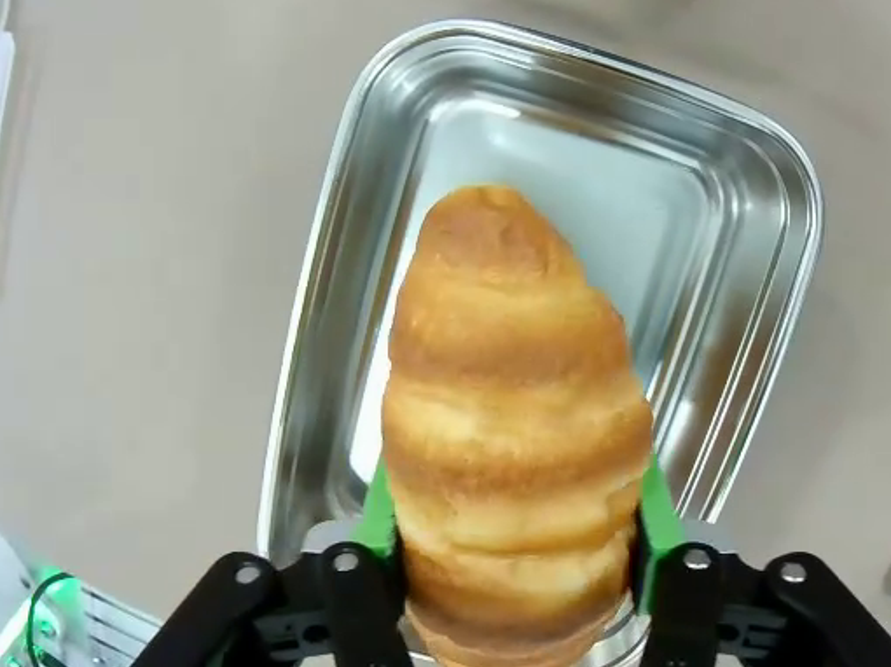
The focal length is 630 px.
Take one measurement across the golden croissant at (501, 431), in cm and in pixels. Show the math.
Physical span: about 4.9 cm
Edges: (383, 431), (650, 431)
Apparent span = 650 - 383 = 267 px
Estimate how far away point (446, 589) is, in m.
0.102
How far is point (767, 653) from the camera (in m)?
0.088
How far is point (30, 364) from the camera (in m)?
0.218
